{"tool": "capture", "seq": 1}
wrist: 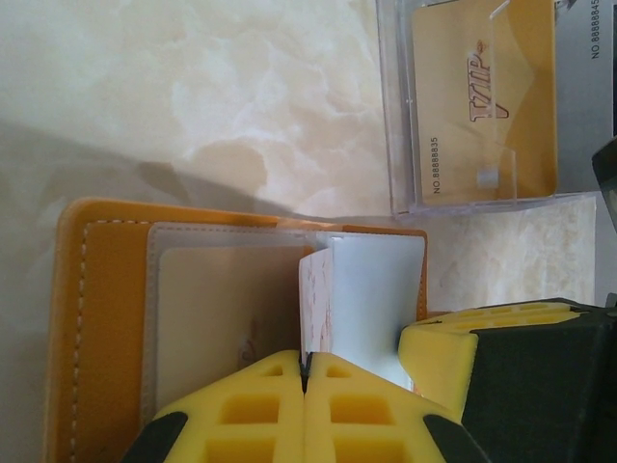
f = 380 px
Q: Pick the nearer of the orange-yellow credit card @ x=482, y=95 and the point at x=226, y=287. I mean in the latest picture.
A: point at x=226, y=287
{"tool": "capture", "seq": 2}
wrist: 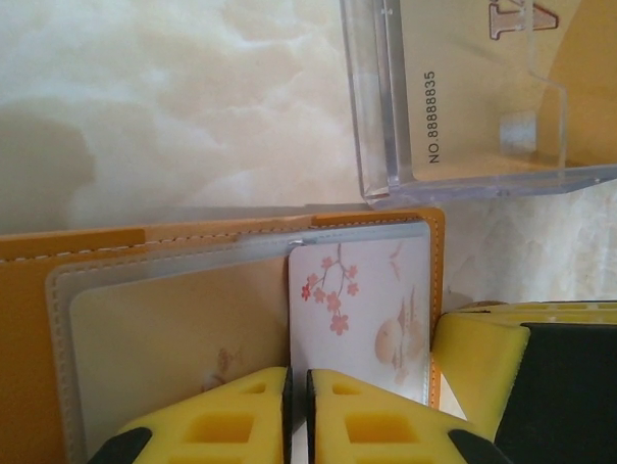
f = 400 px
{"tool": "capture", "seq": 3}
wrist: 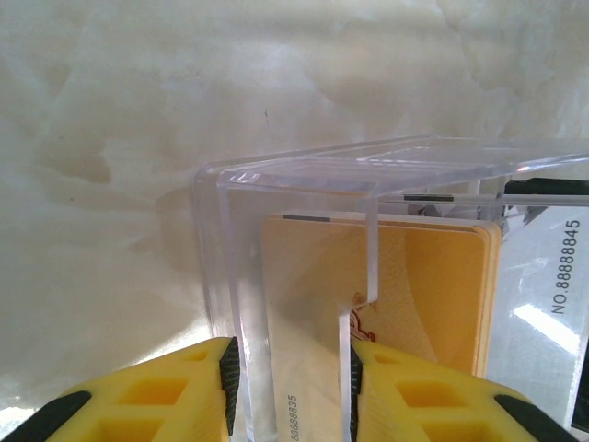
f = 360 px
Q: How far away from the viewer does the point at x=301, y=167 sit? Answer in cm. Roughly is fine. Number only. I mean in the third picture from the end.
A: 13
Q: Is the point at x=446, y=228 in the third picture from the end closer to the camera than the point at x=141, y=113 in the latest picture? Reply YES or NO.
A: NO
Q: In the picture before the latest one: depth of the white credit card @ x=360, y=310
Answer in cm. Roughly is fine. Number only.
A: 11
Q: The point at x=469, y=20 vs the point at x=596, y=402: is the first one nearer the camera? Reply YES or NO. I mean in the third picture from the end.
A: NO
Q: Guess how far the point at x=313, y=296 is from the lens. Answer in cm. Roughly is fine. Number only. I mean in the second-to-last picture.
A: 10
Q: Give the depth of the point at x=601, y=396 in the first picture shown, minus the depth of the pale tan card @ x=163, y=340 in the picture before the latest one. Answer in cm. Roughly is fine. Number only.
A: 3
